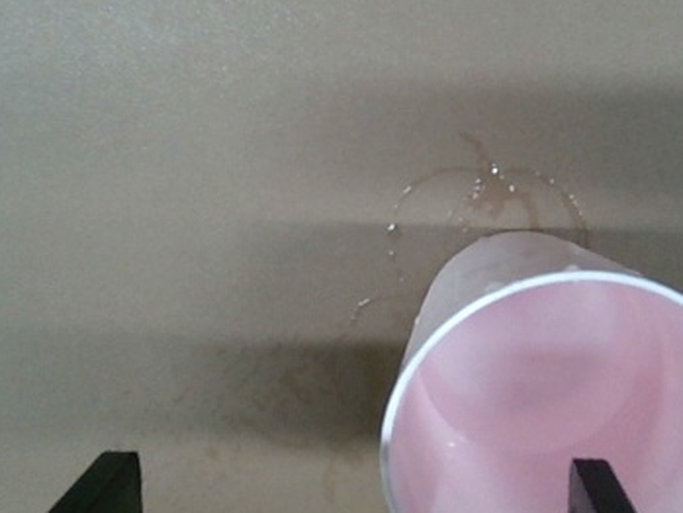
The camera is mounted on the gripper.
The range from the camera to the point at (x=652, y=163) is 21.5 centimeters.
Of the point at (x=591, y=263) and the point at (x=59, y=423), the camera is closer to the point at (x=591, y=263).
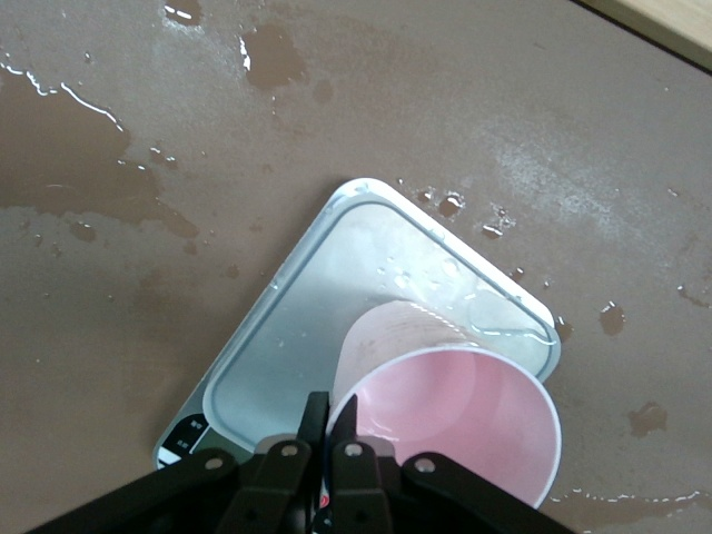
The range from the camera to the point at (x=376, y=56) is 22.0 centimeters.
Of the point at (x=589, y=480) and the point at (x=21, y=363), the camera is closer to the point at (x=21, y=363).
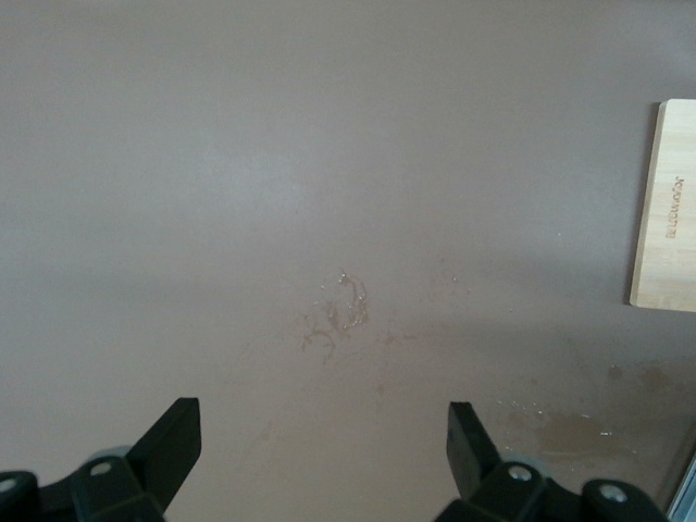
The range from the camera to the point at (x=298, y=220) is 54.7 centimeters.
